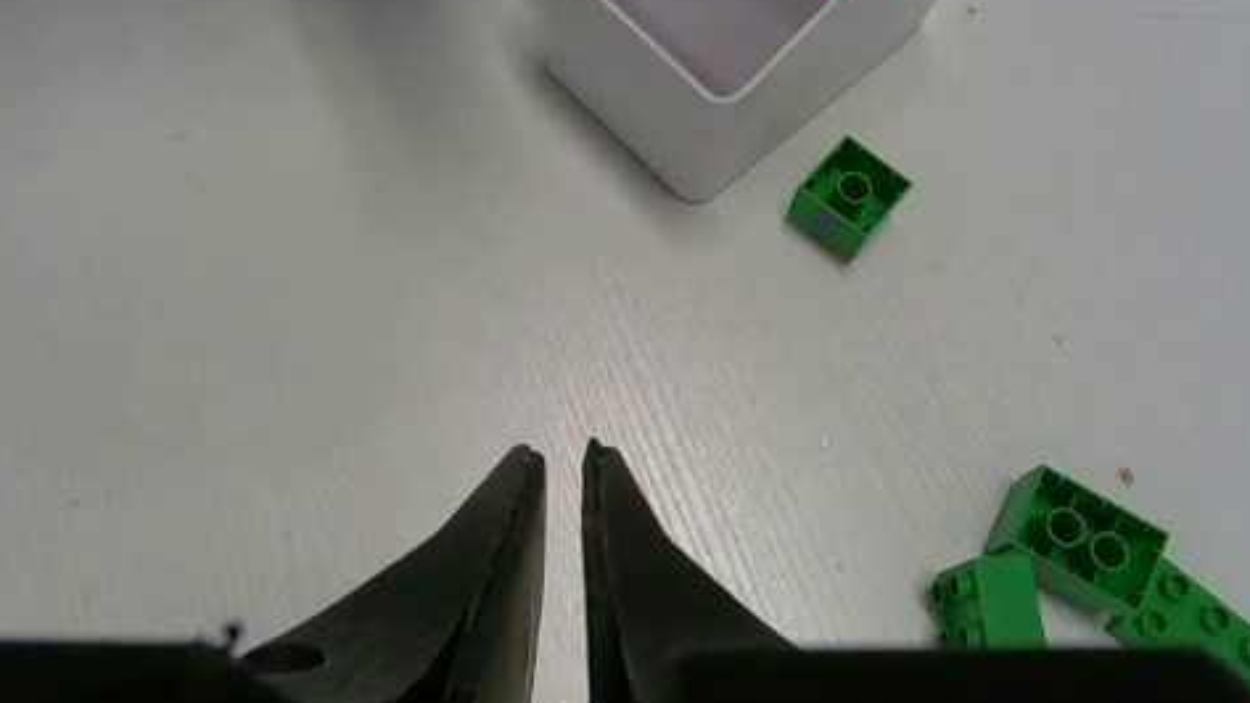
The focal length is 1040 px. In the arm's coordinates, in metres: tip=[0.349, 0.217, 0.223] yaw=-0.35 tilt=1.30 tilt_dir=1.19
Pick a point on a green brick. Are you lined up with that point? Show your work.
Green brick: at (987, 598)
Going straight down, the gripper lands at: (532, 656)
Gap right in the image ≈ 0.141 m
Gap up in the image ≈ 0.015 m
Image right, in the arm's axes = (cos(yaw), sin(yaw)) = (cos(-0.35), sin(-0.35)) = (0.939, -0.343)
Image up, in the arm's axes = (-sin(yaw), cos(yaw)) = (0.343, 0.939)
Move = gap right · image right + gap up · image up = 0.141 · (0.939, -0.343) + 0.015 · (0.343, 0.939) = (0.138, -0.034) m
New position = tip + move = (0.349, 0.217) + (0.138, -0.034) = (0.487, 0.183) m
Distance to move = √(0.138² + (-0.034)²) = 0.142 m
Lined up (within 0.02 m)? 0.142 ≥ 0.02, so no
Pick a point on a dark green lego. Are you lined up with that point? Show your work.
Dark green lego: at (852, 194)
Going straight down, the gripper lands at: (532, 656)
Gap right in the image ≈ 0.116 m
Gap up in the image ≈ 0.170 m
Image right, in the arm's axes = (cos(yaw), sin(yaw)) = (cos(-0.35), sin(-0.35)) = (0.939, -0.343)
Image up, in the arm's axes = (-sin(yaw), cos(yaw)) = (0.343, 0.939)
Move = gap right · image right + gap up · image up = 0.116 · (0.939, -0.343) + 0.170 · (0.343, 0.939) = (0.167, 0.120) m
New position = tip + move = (0.349, 0.217) + (0.167, 0.120) = (0.516, 0.337) m
Distance to move = √(0.167² + 0.120²) = 0.206 m
Lined up (within 0.02 m)? 0.206 ≥ 0.02, so no
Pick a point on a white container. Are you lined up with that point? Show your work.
White container: at (693, 30)
Going straight down, the gripper lands at: (532, 656)
Gap right in the image ≈ 0.054 m
Gap up in the image ≈ 0.234 m
Image right, in the arm's axes = (cos(yaw), sin(yaw)) = (cos(-0.35), sin(-0.35)) = (0.939, -0.343)
Image up, in the arm's axes = (-sin(yaw), cos(yaw)) = (0.343, 0.939)
Move = gap right · image right + gap up · image up = 0.054 · (0.939, -0.343) + 0.234 · (0.343, 0.939) = (0.131, 0.201) m
New position = tip + move = (0.349, 0.217) + (0.131, 0.201) = (0.480, 0.418) m
Distance to move = √(0.131² + 0.201²) = 0.240 m
Lined up (within 0.02 m)? 0.240 ≥ 0.02, so no
